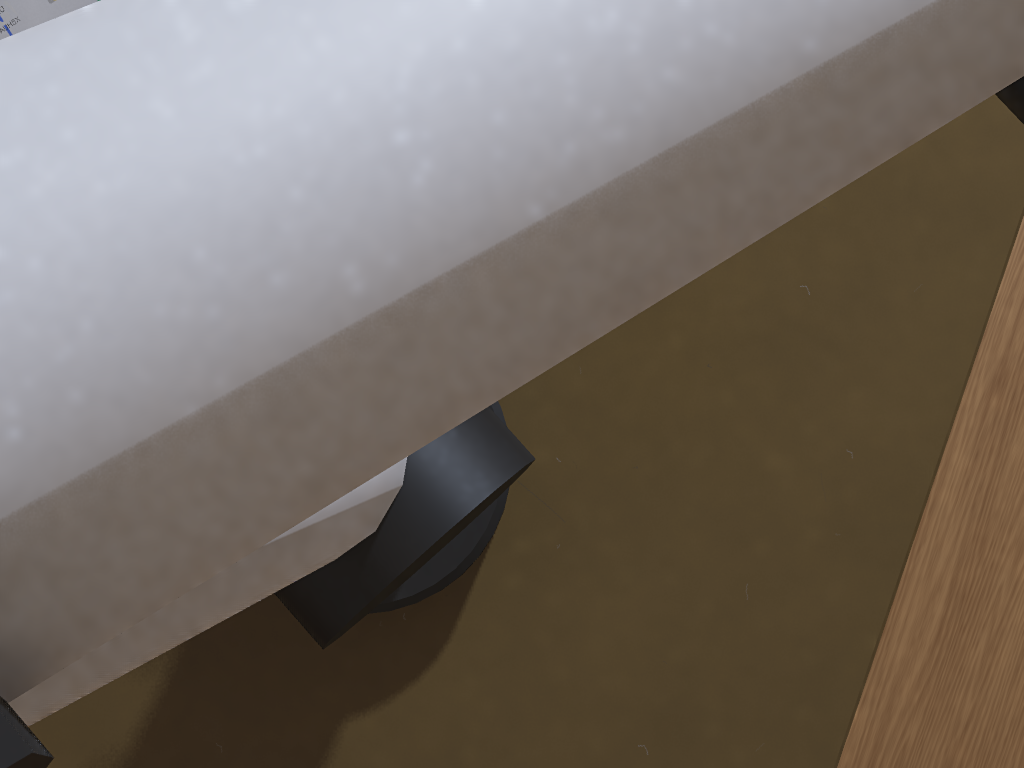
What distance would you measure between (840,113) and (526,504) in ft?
1.735

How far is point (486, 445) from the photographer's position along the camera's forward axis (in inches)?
23.17

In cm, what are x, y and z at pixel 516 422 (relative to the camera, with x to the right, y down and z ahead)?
(0.2, 1.9, 79.3)

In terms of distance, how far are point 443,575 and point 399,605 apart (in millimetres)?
25

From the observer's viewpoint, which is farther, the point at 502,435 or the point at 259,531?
the point at 502,435

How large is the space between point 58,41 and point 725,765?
24.61 inches

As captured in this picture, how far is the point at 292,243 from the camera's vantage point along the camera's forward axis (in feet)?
0.694

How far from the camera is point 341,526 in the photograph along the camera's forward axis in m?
0.496

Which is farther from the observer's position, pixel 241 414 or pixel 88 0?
pixel 88 0

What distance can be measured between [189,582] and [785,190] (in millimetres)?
122

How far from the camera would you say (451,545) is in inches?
29.60

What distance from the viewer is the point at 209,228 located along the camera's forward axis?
0.674 ft

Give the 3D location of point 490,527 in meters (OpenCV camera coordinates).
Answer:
(-0.010, 0.068, 0.754)

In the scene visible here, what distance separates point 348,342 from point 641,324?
58.8 cm

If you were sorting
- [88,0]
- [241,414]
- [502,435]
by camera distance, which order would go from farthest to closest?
[88,0] → [502,435] → [241,414]

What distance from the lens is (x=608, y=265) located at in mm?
249

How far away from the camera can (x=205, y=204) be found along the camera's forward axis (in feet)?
0.677

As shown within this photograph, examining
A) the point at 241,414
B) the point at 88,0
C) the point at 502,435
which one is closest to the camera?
the point at 241,414

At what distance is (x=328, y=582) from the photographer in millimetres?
571

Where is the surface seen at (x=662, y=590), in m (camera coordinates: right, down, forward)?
(0.074, 0.102, 0.785)

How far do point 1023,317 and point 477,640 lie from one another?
2.790 ft

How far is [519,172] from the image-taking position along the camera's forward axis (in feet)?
0.758
